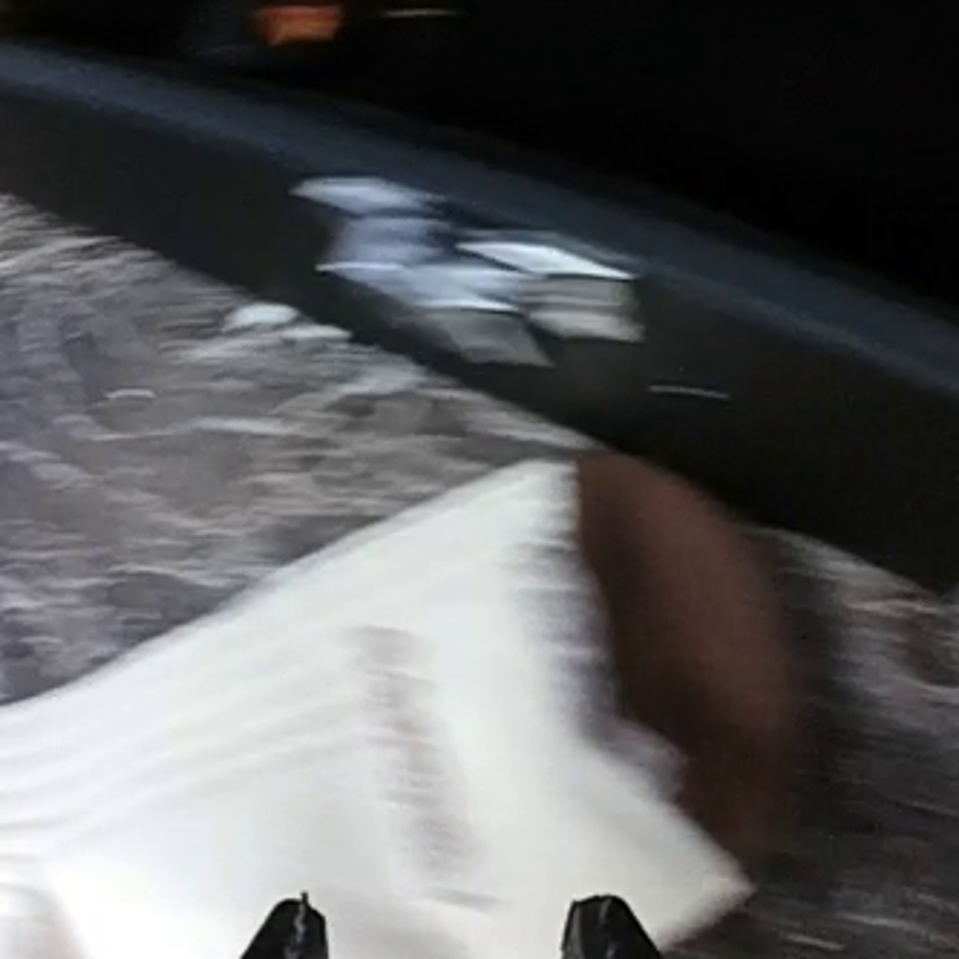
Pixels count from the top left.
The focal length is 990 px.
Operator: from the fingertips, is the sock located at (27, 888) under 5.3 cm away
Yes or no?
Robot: no
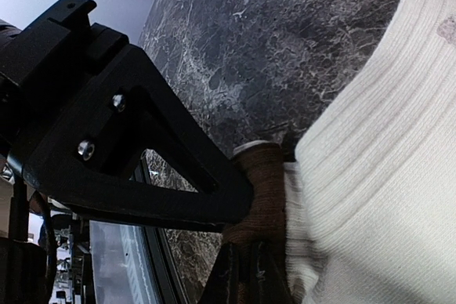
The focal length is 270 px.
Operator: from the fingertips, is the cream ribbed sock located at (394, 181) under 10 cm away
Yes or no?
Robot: yes
